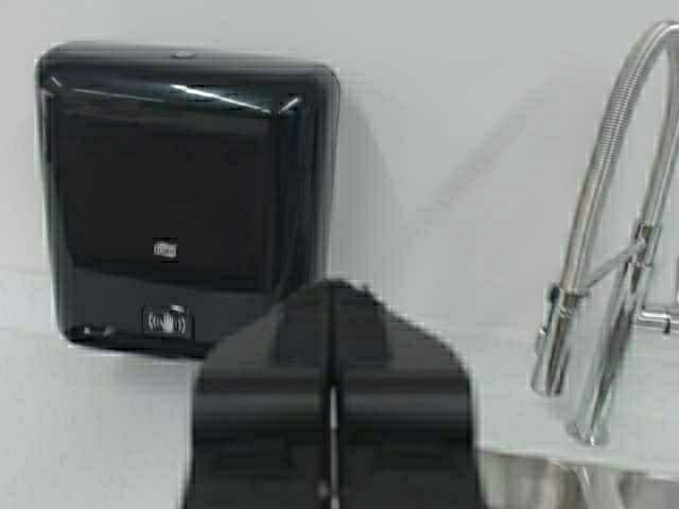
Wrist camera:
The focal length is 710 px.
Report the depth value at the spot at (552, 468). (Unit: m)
~0.828 m
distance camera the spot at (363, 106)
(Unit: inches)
~32.1 in
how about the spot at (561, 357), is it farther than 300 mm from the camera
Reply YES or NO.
YES
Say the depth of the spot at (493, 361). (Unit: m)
~0.915 m
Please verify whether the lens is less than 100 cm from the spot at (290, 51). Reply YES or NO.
YES
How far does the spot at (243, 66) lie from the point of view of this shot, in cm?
~70.4 cm
